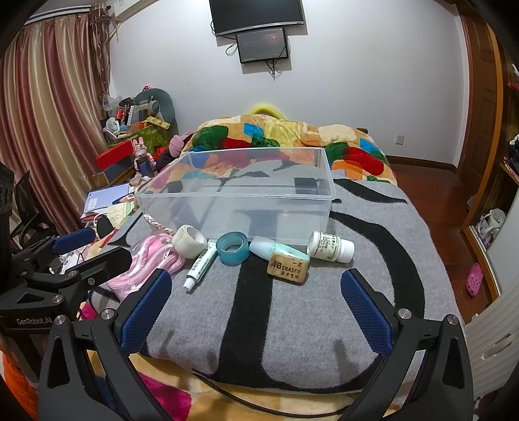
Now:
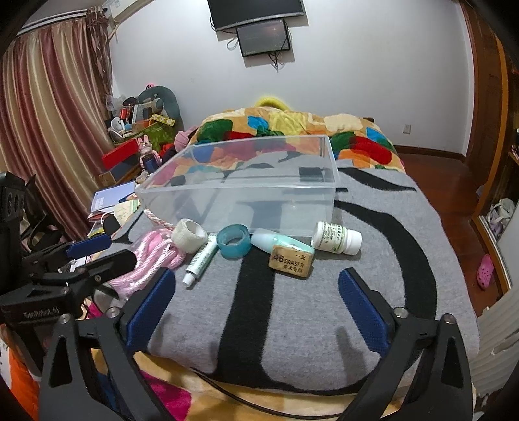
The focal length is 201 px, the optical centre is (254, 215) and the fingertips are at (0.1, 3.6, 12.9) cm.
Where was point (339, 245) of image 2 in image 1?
[333, 254]
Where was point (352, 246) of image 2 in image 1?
[345, 255]
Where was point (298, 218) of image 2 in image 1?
[294, 227]
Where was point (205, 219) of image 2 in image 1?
[202, 226]
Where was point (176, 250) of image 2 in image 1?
[176, 255]
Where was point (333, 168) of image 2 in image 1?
[329, 181]
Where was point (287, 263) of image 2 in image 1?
[285, 270]
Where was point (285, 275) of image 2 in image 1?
[282, 281]
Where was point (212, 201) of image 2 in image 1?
[210, 208]
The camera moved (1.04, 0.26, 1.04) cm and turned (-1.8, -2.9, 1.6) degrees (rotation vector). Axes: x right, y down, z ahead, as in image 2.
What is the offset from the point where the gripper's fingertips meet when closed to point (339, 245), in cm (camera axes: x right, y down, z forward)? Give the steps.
Match in image 1: (333, 254)
Lens distortion: small
With the camera's turn undone = (333, 254) rotated by (1.8, 2.9, -1.6) degrees = (346, 246)
Shift in x = 346 − 339 = 7 px, too small to triangulate
Depth ≈ 18.3 cm
Right of the camera ≈ 8.3 cm
Down from the camera ≈ 3.0 cm
Offset = (right, down, depth) − fingertips = (8.3, 3.0, 18.3) − (0.1, 3.6, 12.9) = (8.2, -0.6, 5.4) cm
Between the fingers? no
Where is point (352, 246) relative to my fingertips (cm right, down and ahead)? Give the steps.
Match in image 1: (345, 255)
Lens distortion: small
With the camera's turn undone = (345, 255) rotated by (1.8, 2.9, -1.6) degrees = (358, 247)
Shift in x = 358 − 352 = 6 px, too small to triangulate
Depth ≈ 18.2 cm
Right of the camera ≈ 9.8 cm
Down from the camera ≈ 3.2 cm
Offset = (right, down, depth) − fingertips = (9.8, 3.2, 18.2) − (0.1, 3.6, 12.9) = (9.7, -0.4, 5.3) cm
Between the fingers? no
